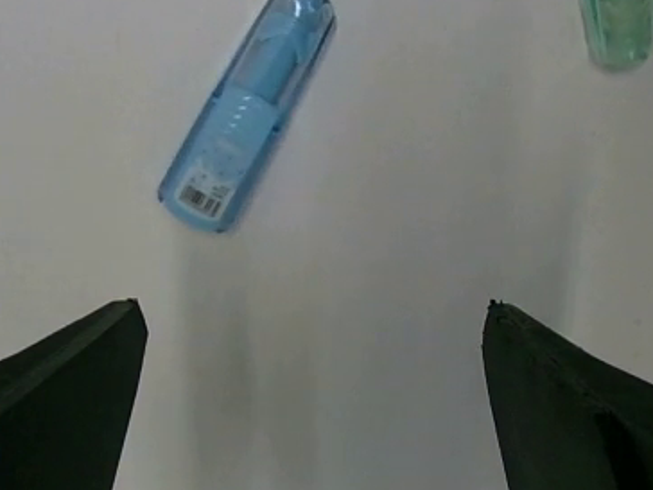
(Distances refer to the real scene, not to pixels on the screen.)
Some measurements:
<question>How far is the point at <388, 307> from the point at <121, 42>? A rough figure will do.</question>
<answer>Close to 13 centimetres.</answer>
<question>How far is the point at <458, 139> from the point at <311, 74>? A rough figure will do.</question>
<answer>Close to 5 centimetres.</answer>
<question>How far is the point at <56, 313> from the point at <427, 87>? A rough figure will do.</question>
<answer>Close to 15 centimetres.</answer>
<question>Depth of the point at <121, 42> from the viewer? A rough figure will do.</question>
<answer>Around 22 centimetres.</answer>
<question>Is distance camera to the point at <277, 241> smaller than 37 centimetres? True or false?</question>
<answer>true</answer>
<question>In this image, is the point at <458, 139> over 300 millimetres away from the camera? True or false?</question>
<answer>false</answer>
